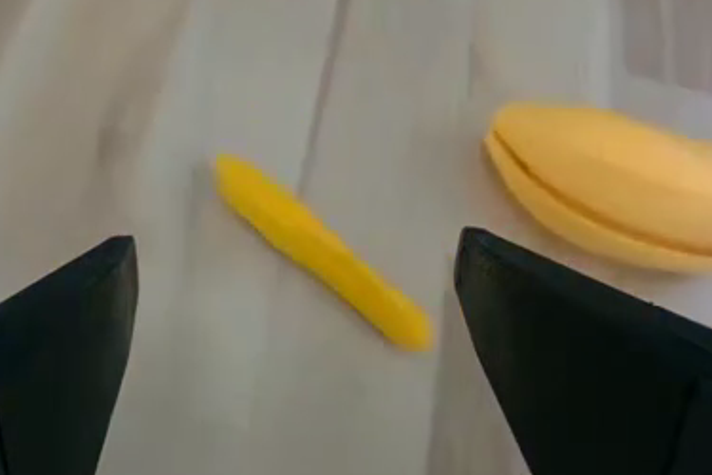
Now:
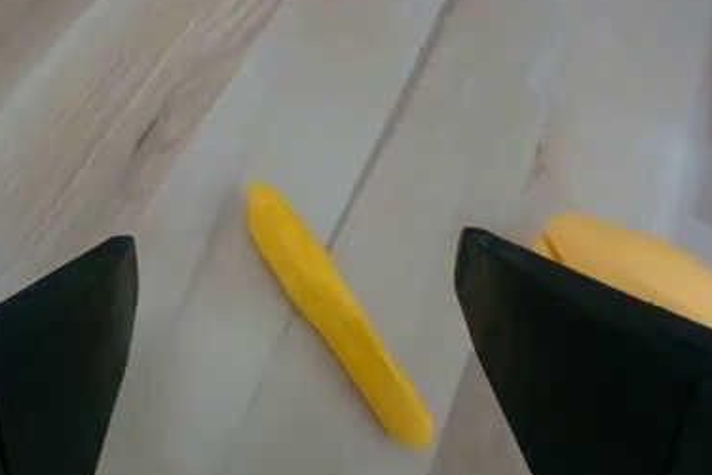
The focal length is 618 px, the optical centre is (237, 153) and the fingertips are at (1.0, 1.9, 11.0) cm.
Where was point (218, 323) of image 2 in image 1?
[216, 283]
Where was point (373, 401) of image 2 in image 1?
[372, 319]
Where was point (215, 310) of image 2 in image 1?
[211, 274]
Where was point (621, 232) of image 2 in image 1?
[565, 113]
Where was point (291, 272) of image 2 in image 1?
[273, 228]
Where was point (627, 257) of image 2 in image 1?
[577, 138]
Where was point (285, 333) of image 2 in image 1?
[279, 278]
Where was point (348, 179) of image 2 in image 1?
[303, 127]
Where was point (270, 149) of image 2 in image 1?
[225, 118]
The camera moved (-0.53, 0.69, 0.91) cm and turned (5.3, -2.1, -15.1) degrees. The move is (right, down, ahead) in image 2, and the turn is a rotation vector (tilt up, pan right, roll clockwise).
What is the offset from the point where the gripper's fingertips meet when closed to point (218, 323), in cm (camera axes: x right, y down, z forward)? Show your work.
In image 1: (216, 283)
Lens distortion: small
Corrected for the turn = (216, 283) rotated by (-5.3, 2.1, 15.1) degrees = (197, 336)
Shift in x = 197 − 218 = -21 px
Pixels from centre = 197 − 237 = -40 px
Depth = (focal length × move right − pixels from centre × move ahead) / shift = (618 × (-0.53) − (-40) × 0.91) / (-21) = (-327.54 − (-36.4)) / (-21) = -291.14 / (-21) = 13.9 cm
Right of the camera = (x − centre x) × depth / focal length = (218 − 237) × 13.9 / 618 = -0.4 cm
Down from the camera = (y − centre y) × depth / focal length = (323 − 153) × 13.9 / 618 = 3.8 cm
Offset = (right, down, depth) − fingertips = (-0.4, 3.8, 13.9) − (1.0, 1.9, 11.0) = (-1.4, 1.9, 2.9) cm
Is that point where the fingertips would close? no
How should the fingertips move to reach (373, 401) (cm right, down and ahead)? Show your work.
In image 1: (372, 319)
Lens distortion: small
Corrected for the turn = (372, 319) rotated by (-5.3, 2.1, 15.1) degrees = (343, 417)
Shift in x = 343 − 373 = -30 px
Pixels from centre = 343 − 237 = 106 px
Depth = (focal length × move right − pixels from centre × move ahead) / shift = (618 × (-0.53) − 106 × 0.91) / (-30) = (-327.54 − 96.46) / (-30) = -424 / (-30) = 14.1 cm
Right of the camera = (x − centre x) × depth / focal length = (373 − 237) × 14.1 / 618 = 3.1 cm
Down from the camera = (y − centre y) × depth / focal length = (401 − 153) × 14.1 / 618 = 5.7 cm
Offset = (right, down, depth) − fingertips = (3.1, 5.7, 14.1) − (1.0, 1.9, 11.0) = (2.1, 3.8, 3.1) cm
Is that point where the fingertips would close? no
